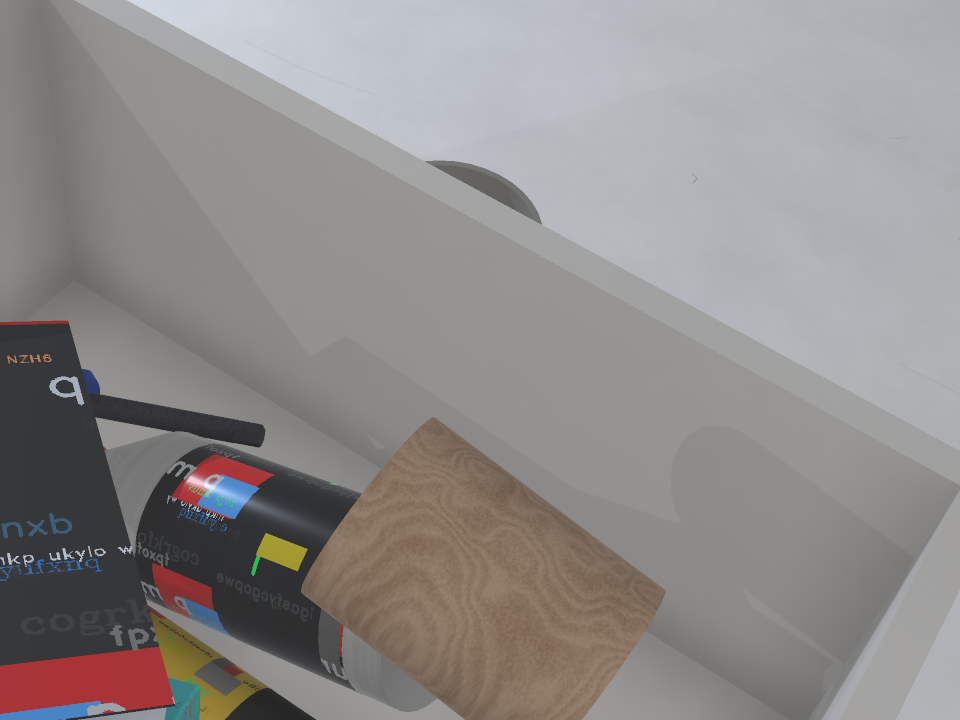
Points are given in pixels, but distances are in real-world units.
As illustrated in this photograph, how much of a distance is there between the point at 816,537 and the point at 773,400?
0.060 meters

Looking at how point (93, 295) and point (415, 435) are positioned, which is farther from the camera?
point (93, 295)

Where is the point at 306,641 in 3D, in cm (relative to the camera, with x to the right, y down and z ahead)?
(-5.5, 8.9, 46.4)

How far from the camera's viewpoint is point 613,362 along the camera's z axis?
50.1 cm

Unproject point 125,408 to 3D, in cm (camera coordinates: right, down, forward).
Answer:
(-13.0, 1.8, 53.6)

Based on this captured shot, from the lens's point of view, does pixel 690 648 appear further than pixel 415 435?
Yes

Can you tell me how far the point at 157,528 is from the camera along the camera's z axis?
19.43 inches

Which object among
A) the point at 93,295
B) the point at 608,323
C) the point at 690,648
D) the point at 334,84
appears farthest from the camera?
the point at 334,84

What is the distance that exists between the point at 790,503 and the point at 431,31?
0.425 metres

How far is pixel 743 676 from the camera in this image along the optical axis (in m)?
0.575

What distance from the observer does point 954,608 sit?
62.2 cm

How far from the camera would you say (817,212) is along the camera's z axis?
2.524 feet

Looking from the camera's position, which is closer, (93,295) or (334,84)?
(93,295)

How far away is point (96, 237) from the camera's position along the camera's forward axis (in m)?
0.639

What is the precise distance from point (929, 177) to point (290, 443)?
391 mm

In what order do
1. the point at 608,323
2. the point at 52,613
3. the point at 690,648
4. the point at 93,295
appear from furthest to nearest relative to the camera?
1. the point at 93,295
2. the point at 690,648
3. the point at 608,323
4. the point at 52,613

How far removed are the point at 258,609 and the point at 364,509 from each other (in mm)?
99

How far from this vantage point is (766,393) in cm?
46.9

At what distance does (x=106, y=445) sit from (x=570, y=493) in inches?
7.91

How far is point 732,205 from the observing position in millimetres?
765

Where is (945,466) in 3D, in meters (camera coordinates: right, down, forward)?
(0.143, 0.033, 0.451)

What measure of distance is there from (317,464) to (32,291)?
151 millimetres

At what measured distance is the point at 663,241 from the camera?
0.742 metres
